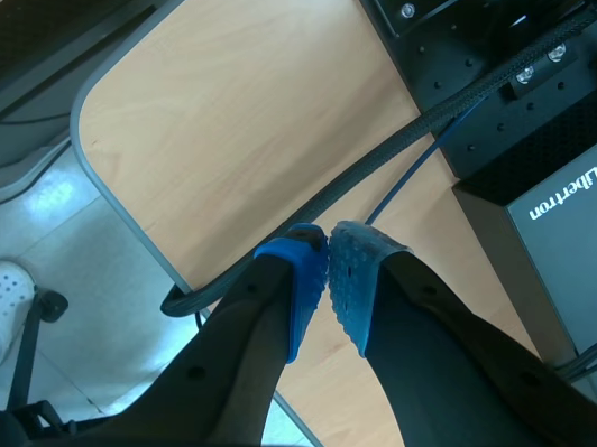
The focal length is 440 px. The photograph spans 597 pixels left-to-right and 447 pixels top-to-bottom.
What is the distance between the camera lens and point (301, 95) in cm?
34.4

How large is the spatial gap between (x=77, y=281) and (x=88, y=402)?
1.133ft

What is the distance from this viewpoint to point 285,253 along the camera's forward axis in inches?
4.06

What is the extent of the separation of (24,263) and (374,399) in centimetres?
94.5

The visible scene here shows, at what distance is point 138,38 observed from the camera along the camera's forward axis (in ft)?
1.028

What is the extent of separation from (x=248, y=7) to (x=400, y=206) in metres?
0.200

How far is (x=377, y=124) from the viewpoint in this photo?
36.0cm

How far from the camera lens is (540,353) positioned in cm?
43.7

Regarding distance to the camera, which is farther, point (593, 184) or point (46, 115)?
point (46, 115)

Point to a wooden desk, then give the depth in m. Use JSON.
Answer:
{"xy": [228, 93], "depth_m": 0.334}

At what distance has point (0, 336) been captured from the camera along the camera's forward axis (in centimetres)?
96.3

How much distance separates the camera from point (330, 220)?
1.231 feet

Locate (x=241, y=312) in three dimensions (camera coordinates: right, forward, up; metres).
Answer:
(-0.010, 0.081, -0.016)

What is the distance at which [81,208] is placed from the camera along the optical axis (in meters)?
1.023

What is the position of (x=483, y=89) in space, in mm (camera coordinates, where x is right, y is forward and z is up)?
(130, 314, 95)

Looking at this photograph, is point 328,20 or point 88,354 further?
point 88,354

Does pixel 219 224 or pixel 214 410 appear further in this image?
pixel 219 224

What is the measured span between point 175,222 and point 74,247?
2.692 ft
